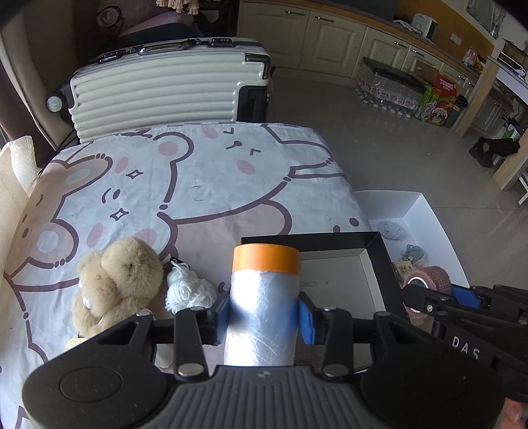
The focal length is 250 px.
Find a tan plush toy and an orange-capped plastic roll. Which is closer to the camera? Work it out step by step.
Tan plush toy: pixel (119, 279), depth: about 24.6 cm
Orange-capped plastic roll: pixel (261, 256), depth: about 13.4 cm
Depths: 13.4 < 24.6
Closer to the camera: orange-capped plastic roll
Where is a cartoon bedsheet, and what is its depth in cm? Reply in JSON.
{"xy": [189, 189], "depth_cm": 41.7}
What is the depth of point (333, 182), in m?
0.47
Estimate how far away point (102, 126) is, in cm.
46.0
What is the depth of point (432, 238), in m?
0.57
